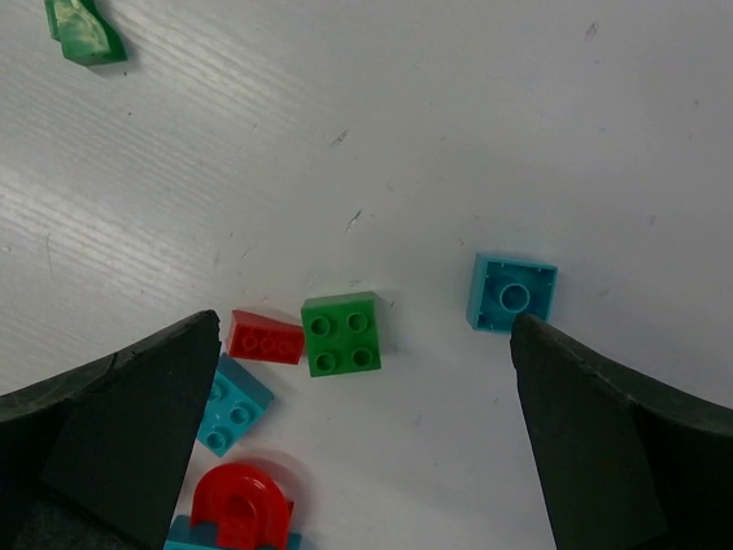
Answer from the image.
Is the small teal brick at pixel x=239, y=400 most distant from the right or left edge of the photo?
Right
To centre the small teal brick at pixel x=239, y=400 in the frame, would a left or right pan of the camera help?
Left
